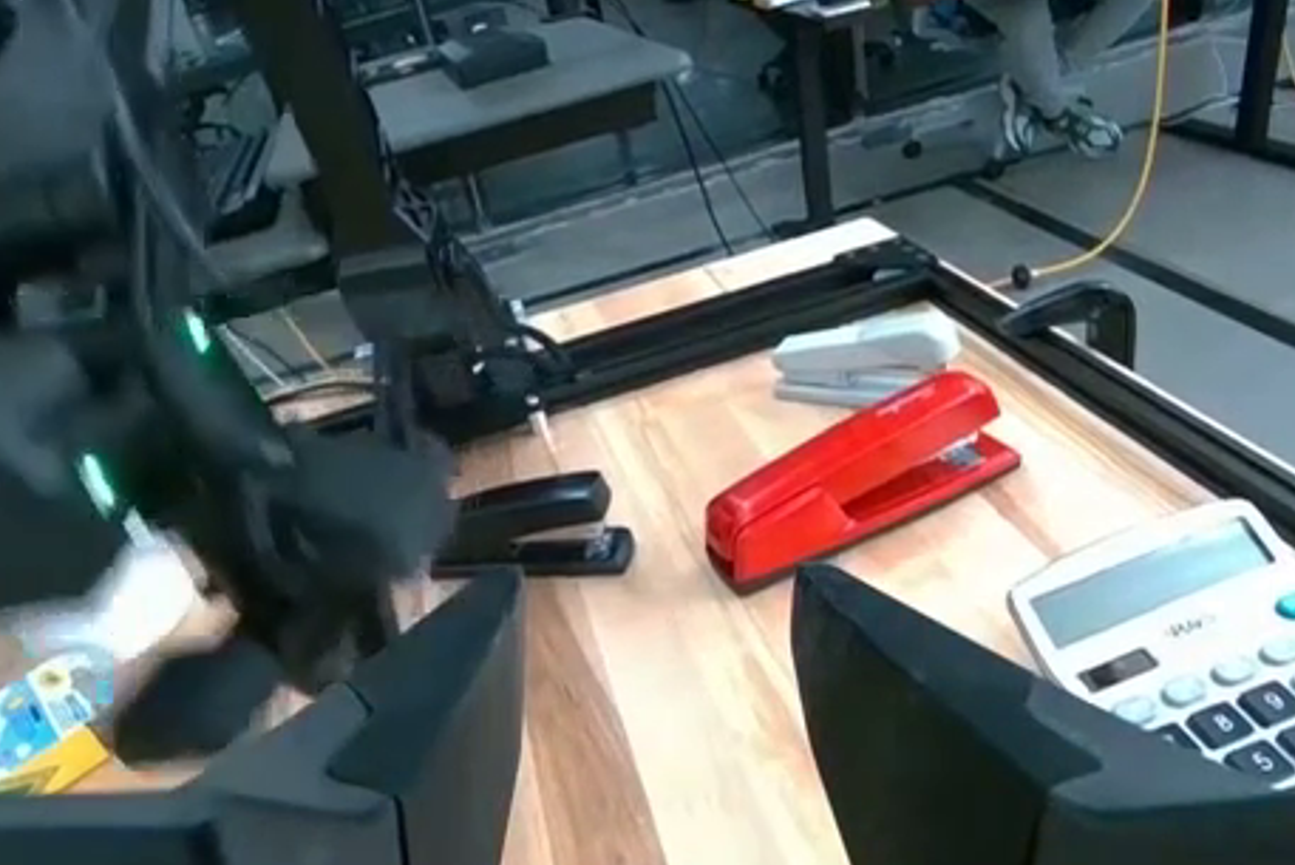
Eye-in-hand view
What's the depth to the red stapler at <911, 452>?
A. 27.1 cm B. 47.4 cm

B

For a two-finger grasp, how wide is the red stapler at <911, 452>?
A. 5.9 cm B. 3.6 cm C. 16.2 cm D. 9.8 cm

A

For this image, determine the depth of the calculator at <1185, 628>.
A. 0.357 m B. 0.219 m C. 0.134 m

A

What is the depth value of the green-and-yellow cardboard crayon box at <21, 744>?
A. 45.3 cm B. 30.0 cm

A

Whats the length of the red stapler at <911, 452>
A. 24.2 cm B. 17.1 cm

B

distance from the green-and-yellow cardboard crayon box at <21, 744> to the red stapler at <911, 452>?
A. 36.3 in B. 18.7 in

B

